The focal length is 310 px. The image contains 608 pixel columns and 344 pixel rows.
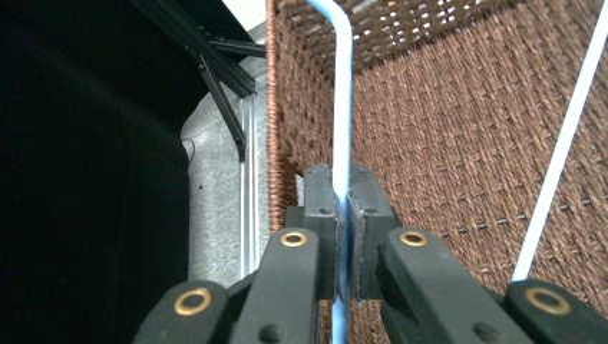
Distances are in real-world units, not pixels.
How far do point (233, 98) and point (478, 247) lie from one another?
132.1cm

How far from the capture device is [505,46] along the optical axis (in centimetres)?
25.7

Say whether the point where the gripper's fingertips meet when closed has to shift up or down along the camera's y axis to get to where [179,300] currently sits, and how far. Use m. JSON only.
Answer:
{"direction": "down", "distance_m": 0.017}

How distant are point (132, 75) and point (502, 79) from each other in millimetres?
1140

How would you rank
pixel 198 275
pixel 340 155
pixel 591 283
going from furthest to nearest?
pixel 198 275 > pixel 591 283 > pixel 340 155

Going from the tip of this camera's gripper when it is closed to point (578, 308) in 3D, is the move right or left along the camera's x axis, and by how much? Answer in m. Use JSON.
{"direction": "right", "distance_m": 0.039}

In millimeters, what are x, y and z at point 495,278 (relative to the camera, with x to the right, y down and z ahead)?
(125, 70, 203)

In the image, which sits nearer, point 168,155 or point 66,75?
point 66,75

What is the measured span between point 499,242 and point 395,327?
176 mm

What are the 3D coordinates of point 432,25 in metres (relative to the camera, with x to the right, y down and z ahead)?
(0.116, -0.134, 0.281)

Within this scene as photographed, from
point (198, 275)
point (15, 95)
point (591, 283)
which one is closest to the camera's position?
point (591, 283)

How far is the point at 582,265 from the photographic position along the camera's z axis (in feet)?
0.601

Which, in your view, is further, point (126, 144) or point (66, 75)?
point (126, 144)

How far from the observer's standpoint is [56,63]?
34.93 inches

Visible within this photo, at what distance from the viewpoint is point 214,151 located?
132.9cm

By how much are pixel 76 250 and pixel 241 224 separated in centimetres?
48.8

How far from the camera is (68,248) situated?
0.778 metres

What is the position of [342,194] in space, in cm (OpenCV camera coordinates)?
(1.1, 0.7, 9.5)

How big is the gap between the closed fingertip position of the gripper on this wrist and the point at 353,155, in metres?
0.184

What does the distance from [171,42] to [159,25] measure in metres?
0.098

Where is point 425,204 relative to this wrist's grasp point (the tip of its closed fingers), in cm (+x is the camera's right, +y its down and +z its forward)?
(8.5, 1.8, 13.0)

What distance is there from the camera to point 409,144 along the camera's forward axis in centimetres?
26.8

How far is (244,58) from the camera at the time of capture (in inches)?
54.86

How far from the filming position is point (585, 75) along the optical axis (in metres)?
0.218

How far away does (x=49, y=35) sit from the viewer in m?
0.856

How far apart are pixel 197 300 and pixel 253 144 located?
3.938ft
